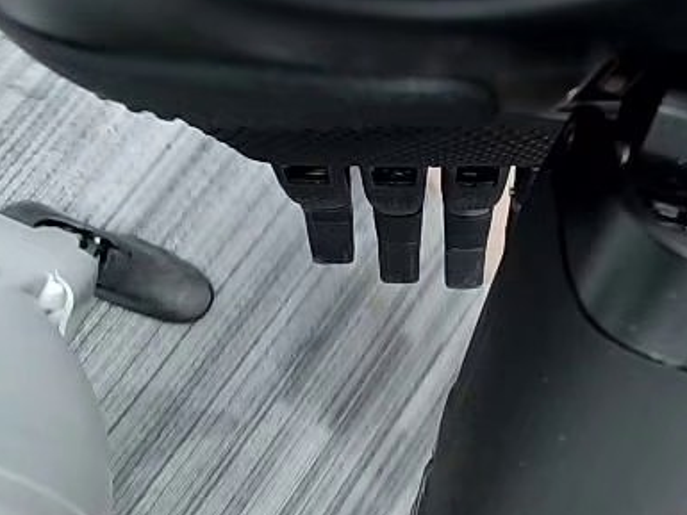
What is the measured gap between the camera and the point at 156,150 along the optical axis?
1.925 ft

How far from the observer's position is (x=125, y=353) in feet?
1.95

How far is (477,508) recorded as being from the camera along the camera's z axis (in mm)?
70

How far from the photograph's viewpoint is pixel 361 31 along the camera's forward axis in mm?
52

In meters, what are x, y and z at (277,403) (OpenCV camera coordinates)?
(-0.070, 0.164, 0.629)

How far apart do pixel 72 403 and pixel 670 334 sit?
0.25 m

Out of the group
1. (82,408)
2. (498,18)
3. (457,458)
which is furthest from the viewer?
(82,408)

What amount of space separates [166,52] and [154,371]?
1.910ft

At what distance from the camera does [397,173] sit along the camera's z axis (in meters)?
0.14

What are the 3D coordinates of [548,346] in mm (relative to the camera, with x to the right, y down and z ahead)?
(23, 10, 57)

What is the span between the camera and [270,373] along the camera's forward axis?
2.052ft

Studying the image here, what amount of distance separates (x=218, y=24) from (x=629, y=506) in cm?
6.9

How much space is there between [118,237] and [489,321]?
553 mm

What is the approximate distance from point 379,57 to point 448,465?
0.06 m

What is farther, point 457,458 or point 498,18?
point 457,458

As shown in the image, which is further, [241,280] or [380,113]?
[241,280]

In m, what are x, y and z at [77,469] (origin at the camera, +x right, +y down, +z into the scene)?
(-0.093, 0.076, 0.216)

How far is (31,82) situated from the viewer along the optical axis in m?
0.57

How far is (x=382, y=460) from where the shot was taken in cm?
66.1

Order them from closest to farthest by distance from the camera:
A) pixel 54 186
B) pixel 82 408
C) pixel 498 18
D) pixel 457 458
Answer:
pixel 498 18, pixel 457 458, pixel 82 408, pixel 54 186

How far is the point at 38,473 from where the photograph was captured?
202 millimetres

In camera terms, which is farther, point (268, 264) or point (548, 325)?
point (268, 264)

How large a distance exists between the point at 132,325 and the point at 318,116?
57.0cm
